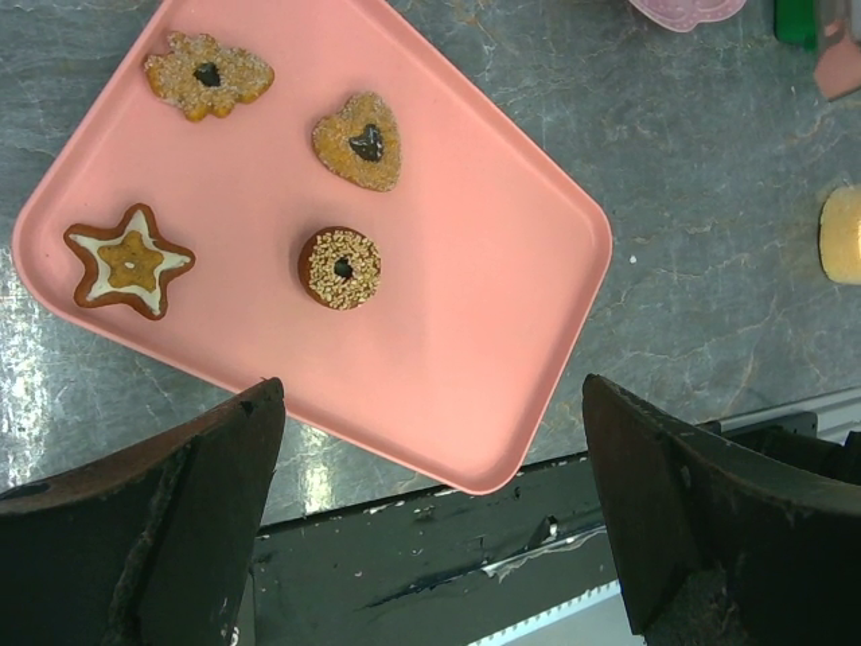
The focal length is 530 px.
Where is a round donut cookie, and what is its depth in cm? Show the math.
Location: (339, 261)
Edge pixels: (297, 267), (380, 267)
Apparent size = 380 − 297 = 83 px
Real size ≈ 4.4 cm
Distance from the camera = focal length × real size / apparent size = 530 × 4.4 / 83 = 28.1 cm
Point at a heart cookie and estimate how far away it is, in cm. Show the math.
Location: (357, 140)
Edge pixels: (339, 111), (393, 186)
Apparent size = √((393 − 339)² + (186 − 111)²) = 92 px
Real size ≈ 4.8 cm
Distance from the camera = focal length × real size / apparent size = 530 × 4.8 / 92 = 27.7 cm
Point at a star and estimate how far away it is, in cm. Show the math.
Location: (129, 263)
Edge pixels: (124, 214), (140, 312)
Apparent size = √((140 − 124)² + (312 − 214)²) = 99 px
Real size ≈ 4.5 cm
Distance from the camera = focal length × real size / apparent size = 530 × 4.5 / 99 = 24.1 cm
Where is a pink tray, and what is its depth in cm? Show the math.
Location: (435, 376)
Edge pixels: (94, 104), (586, 316)
Apparent size = √((586 − 94)² + (316 − 104)²) = 536 px
Real size ≈ 31.3 cm
Distance from the camera = focal length × real size / apparent size = 530 × 31.3 / 536 = 30.9 cm
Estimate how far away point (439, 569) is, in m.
0.348
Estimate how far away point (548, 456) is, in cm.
39.4
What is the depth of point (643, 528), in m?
0.105
